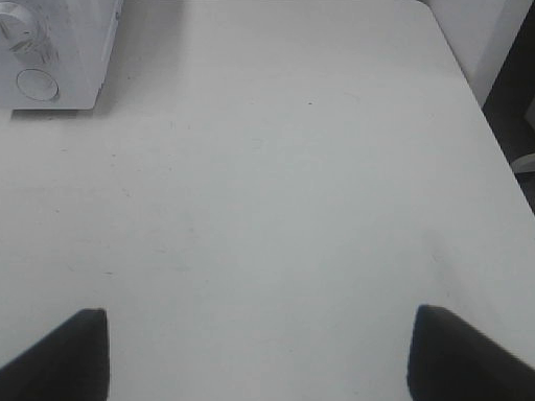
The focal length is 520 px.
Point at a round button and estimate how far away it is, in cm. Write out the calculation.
Position in the image: (38, 86)
Endpoints: (17, 85), (56, 85)
Size in the image = 56 − 17 = 39 px
Real size ≈ 3.6 cm
Depth = focal length × real size ÷ size in the image = 520 × 3.6 ÷ 39 = 48.0 cm
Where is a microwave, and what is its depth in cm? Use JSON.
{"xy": [31, 41], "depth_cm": 43.4}
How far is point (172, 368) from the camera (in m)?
0.364
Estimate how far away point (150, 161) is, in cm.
49.2
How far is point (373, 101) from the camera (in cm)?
56.3
